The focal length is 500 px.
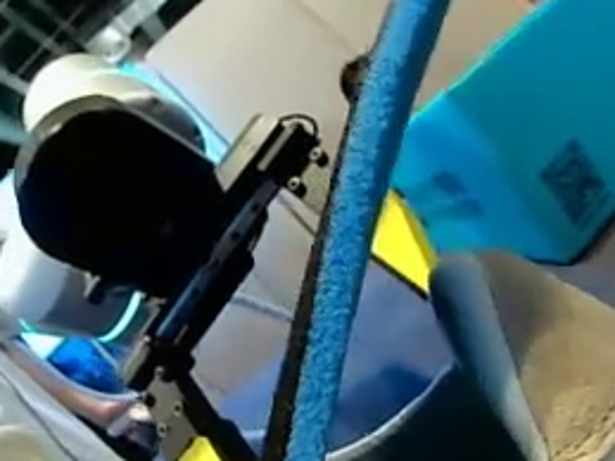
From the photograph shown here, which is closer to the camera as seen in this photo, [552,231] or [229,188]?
[229,188]

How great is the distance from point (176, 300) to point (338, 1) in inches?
80.72

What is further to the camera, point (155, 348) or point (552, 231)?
point (552, 231)

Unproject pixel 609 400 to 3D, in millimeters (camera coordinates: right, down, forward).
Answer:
(48, 25, 66)

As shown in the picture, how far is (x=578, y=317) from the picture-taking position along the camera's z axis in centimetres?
8.0

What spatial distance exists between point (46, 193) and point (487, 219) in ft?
1.046

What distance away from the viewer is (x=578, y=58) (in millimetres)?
307

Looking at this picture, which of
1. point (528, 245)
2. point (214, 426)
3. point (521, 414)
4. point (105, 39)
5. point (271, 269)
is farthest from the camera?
point (105, 39)

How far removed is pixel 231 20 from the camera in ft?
6.502

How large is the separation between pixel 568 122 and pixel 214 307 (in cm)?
26.1

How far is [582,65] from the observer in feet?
1.007

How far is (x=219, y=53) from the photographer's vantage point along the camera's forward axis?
1.986 meters

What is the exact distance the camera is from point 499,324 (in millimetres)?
80

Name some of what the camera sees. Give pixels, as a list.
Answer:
- insole (362, 188)

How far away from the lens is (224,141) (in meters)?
1.991

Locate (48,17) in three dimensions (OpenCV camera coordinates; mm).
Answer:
(-2907, -2551, 4854)

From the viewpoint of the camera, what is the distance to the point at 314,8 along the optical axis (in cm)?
198.2

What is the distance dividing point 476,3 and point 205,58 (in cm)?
120.1
